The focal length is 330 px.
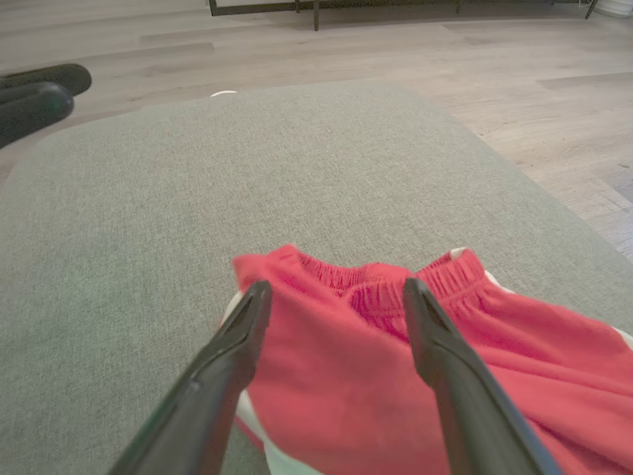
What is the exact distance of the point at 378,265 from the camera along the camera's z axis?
0.176 metres

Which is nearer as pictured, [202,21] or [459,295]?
[459,295]

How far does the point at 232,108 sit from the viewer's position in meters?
0.389

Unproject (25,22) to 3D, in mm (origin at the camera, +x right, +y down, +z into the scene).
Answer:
(-1591, -1175, 1841)

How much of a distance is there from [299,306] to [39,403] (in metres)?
0.154

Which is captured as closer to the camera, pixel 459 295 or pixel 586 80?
pixel 459 295

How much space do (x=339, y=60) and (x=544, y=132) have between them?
0.877m

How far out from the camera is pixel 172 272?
0.217 m

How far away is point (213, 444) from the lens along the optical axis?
0.063 metres

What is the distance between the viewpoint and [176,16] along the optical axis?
185.3cm

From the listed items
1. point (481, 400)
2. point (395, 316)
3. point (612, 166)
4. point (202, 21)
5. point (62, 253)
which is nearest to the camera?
point (481, 400)

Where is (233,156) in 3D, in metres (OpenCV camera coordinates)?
(-0.076, -0.073, 0.309)

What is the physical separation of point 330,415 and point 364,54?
5.465 ft

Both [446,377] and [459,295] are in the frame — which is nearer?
[446,377]

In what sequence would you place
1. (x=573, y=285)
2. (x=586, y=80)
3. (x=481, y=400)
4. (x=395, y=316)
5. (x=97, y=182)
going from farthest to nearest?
1. (x=586, y=80)
2. (x=97, y=182)
3. (x=573, y=285)
4. (x=395, y=316)
5. (x=481, y=400)

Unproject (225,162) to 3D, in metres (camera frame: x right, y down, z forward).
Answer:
(-0.081, -0.066, 0.301)

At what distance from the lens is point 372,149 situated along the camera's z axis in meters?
0.321

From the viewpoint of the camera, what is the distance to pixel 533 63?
4.965 ft

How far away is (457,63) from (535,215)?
59.40 inches

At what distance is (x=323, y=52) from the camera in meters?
1.528

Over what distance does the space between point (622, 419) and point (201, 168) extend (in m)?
0.323

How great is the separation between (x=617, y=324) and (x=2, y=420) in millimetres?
366

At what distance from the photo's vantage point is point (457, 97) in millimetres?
1246
